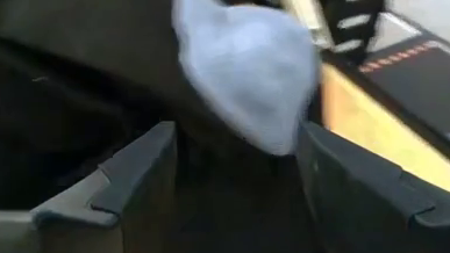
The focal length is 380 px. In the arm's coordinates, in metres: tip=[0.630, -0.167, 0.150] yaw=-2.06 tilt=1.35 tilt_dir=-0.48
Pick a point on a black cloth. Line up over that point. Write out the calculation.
Black cloth: pixel (57, 12)
Going straight down, the gripper lands at: (233, 238)
Gap right in the picture ≈ -0.060 m
Gap up in the picture ≈ 0.042 m
Picture right, in the arm's axes = (cos(yaw), sin(yaw)) = (cos(-2.06), sin(-2.06)) = (-0.470, -0.883)
Picture up, in the arm's axes = (-sin(yaw), cos(yaw)) = (0.883, -0.470)
Move = gap right × picture right + gap up × picture up = -0.060 × (-0.470, -0.883) + 0.042 × (0.883, -0.470) = (0.065, 0.033) m
Goal = tip + move = (0.630, -0.167) + (0.065, 0.033) = (0.695, -0.134) m
Distance to move = √(0.065² + 0.033²) = 0.073 m
Lined up already (within 0.02 m)? 0.073 ≥ 0.02, so no
